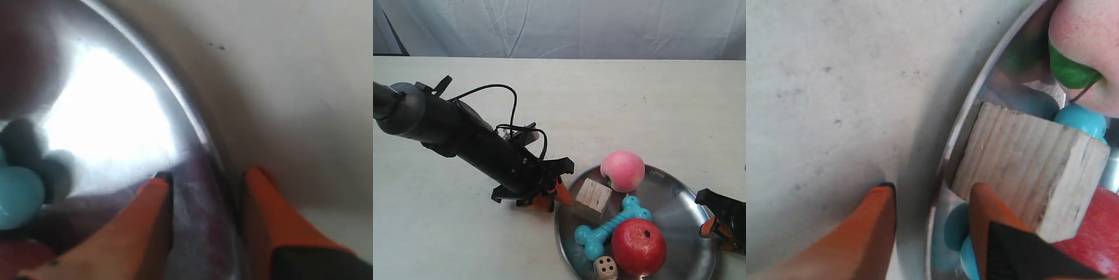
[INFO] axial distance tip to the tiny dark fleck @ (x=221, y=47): 0.032 metres
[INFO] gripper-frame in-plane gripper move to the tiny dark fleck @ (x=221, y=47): 0.006 metres right / 0.049 metres up
